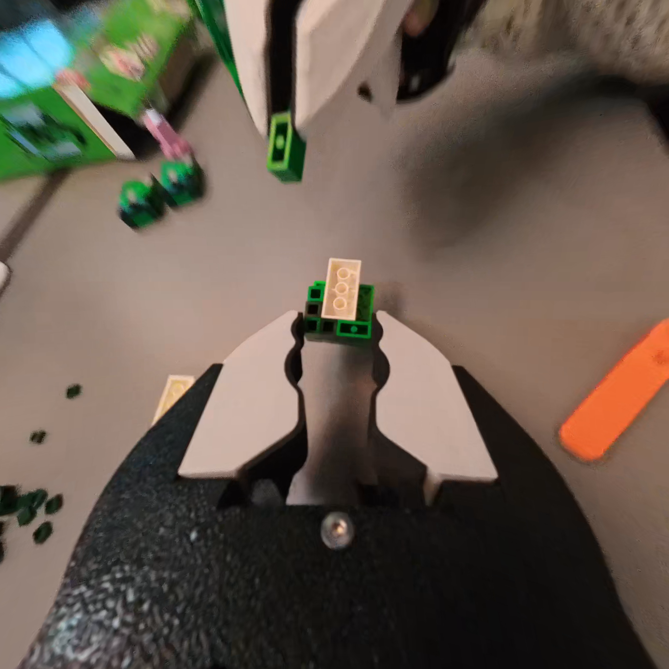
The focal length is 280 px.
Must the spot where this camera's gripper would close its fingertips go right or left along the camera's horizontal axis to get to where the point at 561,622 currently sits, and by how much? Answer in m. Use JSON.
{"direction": "right", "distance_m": 0.032}

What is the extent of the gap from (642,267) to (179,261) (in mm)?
304

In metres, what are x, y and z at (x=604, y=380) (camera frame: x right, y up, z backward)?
(0.120, -0.021, -0.125)

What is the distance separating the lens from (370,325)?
0.13 metres

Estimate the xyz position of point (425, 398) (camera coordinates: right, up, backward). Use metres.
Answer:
(0.026, -0.018, -0.081)

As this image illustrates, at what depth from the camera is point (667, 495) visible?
108 mm

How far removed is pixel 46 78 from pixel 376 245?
0.37 m

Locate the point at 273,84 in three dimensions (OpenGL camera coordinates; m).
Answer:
(-0.019, 0.078, -0.088)

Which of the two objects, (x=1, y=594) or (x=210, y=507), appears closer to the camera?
(x=210, y=507)

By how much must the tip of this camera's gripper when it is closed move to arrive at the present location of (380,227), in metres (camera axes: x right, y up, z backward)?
(0.032, 0.067, -0.055)

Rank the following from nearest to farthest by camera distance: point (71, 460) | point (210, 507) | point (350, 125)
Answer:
point (210, 507) < point (71, 460) < point (350, 125)

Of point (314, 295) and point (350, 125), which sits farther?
point (350, 125)

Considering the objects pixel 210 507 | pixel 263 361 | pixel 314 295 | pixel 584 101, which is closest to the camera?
pixel 210 507

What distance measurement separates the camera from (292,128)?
8.6 centimetres

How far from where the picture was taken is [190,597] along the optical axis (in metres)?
0.04

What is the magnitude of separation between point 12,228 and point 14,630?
39.8cm

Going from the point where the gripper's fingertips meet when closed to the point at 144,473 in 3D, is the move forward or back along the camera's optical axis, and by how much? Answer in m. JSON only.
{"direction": "back", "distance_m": 0.082}

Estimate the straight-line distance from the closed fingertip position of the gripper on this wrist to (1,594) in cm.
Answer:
23.3

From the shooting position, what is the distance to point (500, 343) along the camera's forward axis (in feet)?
0.48

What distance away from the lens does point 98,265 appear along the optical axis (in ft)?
0.85

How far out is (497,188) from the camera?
18.8 cm

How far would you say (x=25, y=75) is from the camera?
29.7 centimetres

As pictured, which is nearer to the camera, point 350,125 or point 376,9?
point 376,9

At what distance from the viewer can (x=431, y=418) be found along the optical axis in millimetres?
75

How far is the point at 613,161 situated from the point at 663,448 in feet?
0.56

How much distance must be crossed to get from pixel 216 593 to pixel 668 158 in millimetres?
288

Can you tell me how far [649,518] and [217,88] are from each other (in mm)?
529
